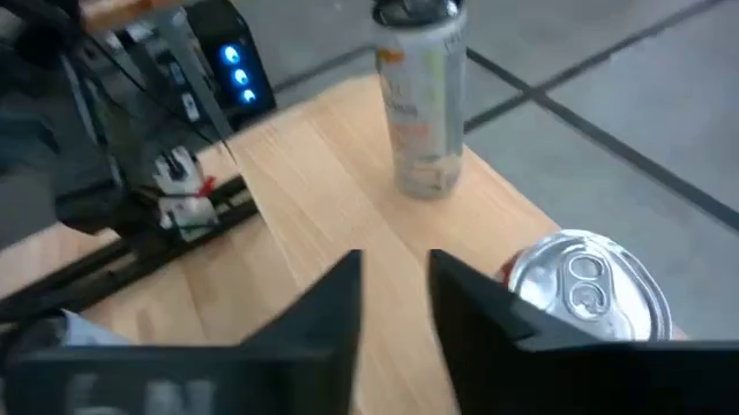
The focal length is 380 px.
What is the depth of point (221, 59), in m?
1.766
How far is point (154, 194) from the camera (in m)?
0.456
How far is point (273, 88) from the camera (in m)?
2.193
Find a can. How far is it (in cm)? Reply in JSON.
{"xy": [419, 24], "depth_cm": 20.9}
